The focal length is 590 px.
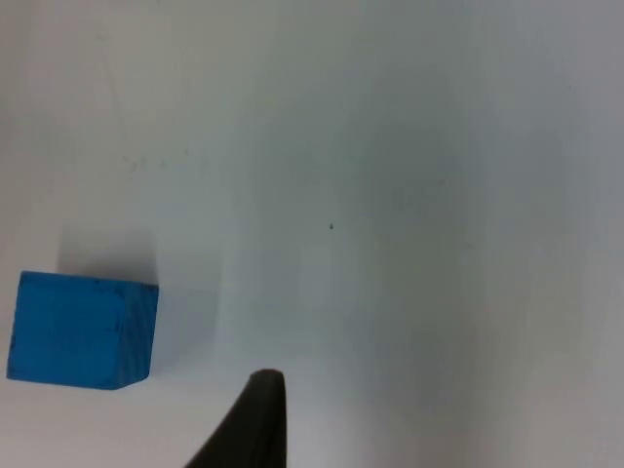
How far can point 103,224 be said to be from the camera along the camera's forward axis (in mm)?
322

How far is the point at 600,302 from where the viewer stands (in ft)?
1.00

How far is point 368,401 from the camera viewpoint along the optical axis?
0.30 metres

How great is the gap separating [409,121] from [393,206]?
0.156ft

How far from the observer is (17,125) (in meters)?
0.33

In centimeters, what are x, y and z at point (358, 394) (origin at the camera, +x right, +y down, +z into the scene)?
(2.4, 7.4, 30.5)

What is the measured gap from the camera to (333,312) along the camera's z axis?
1.019 ft

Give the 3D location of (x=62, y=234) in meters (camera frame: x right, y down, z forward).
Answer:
(-0.133, -0.009, 0.322)

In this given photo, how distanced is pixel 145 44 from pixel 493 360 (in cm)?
25.4

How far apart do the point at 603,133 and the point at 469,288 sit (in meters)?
0.11

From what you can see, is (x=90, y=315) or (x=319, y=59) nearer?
(x=90, y=315)

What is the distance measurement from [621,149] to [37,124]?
0.32m

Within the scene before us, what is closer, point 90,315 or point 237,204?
point 90,315

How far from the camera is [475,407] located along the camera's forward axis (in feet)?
0.99

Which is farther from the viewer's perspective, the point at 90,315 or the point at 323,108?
the point at 323,108

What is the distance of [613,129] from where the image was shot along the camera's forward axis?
12.48 inches

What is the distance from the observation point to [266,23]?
0.33 meters

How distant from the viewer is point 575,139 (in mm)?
317

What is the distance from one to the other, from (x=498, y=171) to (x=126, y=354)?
0.21 metres

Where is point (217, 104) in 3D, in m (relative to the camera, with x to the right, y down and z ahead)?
(-0.051, -0.081, 0.328)

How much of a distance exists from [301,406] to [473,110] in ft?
0.59
